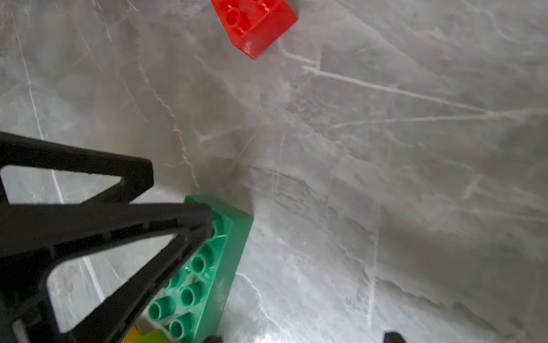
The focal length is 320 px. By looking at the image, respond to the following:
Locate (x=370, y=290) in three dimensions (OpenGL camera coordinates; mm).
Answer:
(43, -49, -142)

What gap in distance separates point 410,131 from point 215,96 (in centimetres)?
10.9

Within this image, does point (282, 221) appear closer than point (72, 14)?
Yes

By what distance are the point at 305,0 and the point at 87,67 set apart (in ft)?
0.559

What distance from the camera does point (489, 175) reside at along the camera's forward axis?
12.4 cm

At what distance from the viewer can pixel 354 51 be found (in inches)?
6.01

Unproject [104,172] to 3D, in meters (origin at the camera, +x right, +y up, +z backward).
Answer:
(-0.081, -0.001, -0.163)

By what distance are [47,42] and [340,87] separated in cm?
25.0

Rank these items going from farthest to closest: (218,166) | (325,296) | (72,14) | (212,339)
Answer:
(72,14)
(218,166)
(325,296)
(212,339)

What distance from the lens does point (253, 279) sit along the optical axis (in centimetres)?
17.0

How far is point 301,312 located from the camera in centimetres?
15.7

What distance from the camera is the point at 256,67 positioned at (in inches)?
7.01

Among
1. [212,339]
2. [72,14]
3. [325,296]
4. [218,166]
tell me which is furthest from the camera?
[72,14]

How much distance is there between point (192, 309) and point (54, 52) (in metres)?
0.225

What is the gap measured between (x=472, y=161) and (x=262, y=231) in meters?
0.102

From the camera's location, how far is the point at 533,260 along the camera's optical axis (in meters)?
0.115

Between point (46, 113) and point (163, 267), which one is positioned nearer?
point (163, 267)

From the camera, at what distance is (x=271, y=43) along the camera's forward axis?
17.4 cm

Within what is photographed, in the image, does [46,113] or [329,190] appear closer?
[329,190]

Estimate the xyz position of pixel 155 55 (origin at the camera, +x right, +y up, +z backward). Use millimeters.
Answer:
(-75, 70, -214)

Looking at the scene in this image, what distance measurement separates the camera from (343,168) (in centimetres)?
15.1

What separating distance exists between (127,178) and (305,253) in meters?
0.097

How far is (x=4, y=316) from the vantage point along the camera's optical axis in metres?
0.081
